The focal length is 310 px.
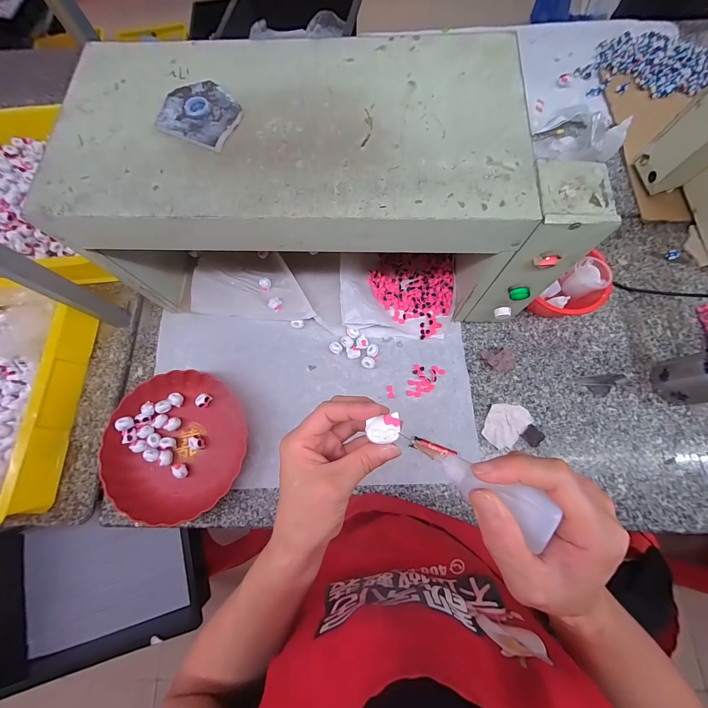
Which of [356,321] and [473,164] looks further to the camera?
[356,321]

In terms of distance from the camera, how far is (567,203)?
330 millimetres

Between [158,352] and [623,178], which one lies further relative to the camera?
[623,178]

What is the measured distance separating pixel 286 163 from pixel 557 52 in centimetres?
94.4

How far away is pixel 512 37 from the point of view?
1.310ft

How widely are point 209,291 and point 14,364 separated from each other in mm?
374

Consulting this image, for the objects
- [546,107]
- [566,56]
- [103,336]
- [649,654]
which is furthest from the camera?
[566,56]

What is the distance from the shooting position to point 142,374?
0.599m

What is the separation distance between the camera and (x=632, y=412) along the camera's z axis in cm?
54.1

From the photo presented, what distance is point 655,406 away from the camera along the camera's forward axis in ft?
1.777

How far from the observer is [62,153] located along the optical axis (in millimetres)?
376

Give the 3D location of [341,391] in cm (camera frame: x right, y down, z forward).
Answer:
(-2.4, 7.1, 57.4)

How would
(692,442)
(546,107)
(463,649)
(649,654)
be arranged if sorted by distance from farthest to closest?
(546,107), (692,442), (649,654), (463,649)

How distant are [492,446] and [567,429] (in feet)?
0.451

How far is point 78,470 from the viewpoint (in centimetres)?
54.6

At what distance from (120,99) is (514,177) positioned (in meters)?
0.505

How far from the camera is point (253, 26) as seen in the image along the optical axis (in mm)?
812

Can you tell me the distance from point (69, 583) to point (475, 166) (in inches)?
46.12

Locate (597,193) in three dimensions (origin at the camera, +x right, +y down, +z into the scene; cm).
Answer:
(26.5, -17.5, 33.2)

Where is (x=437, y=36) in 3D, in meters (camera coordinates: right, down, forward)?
(0.112, -0.426, 0.410)

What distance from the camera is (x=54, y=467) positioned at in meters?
0.537

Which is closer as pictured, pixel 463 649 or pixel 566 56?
pixel 463 649

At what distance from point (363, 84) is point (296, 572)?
1.736ft
